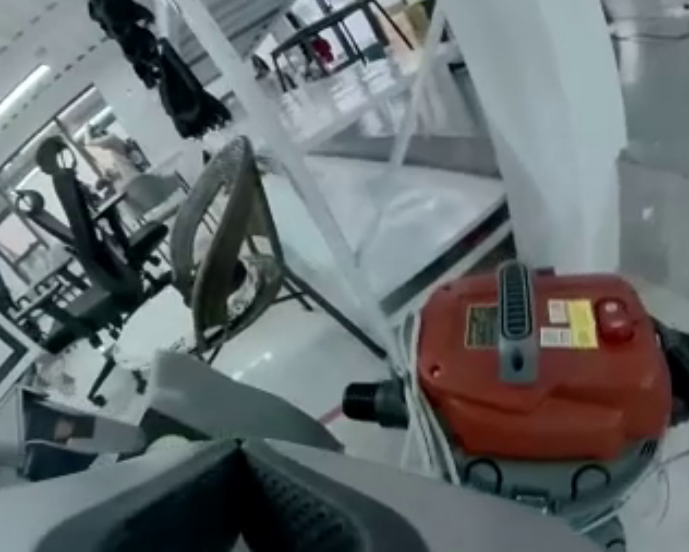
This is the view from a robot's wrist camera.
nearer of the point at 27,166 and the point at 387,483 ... the point at 387,483
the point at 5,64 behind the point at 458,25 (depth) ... 120.4 centimetres
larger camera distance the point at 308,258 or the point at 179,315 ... the point at 308,258
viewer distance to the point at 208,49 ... 46.6 centimetres
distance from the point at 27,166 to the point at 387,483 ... 492.6 centimetres
